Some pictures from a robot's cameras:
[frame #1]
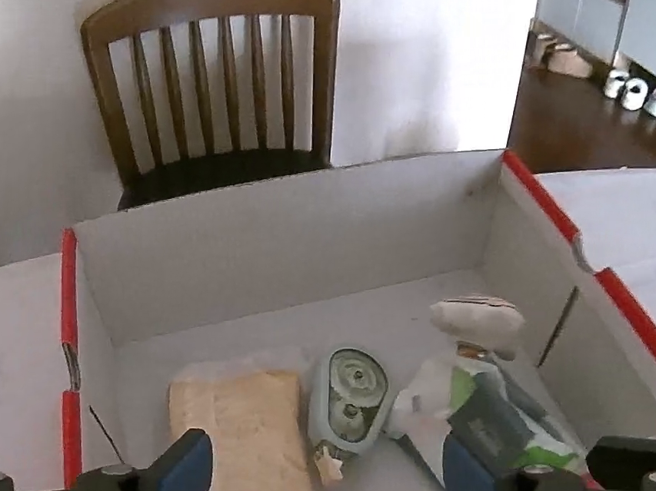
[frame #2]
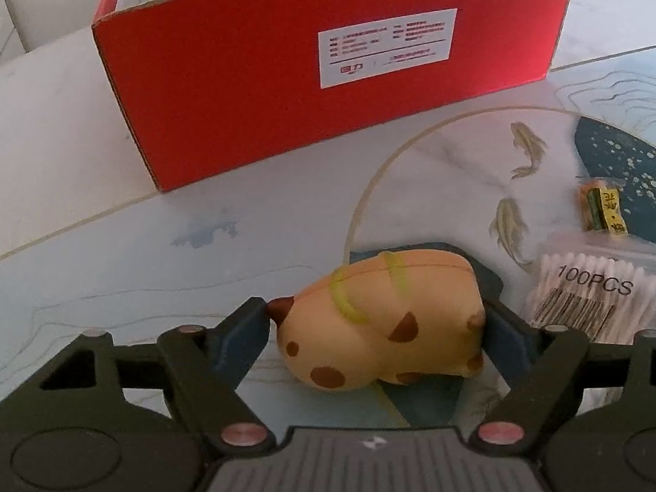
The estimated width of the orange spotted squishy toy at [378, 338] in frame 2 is 4 centimeters.
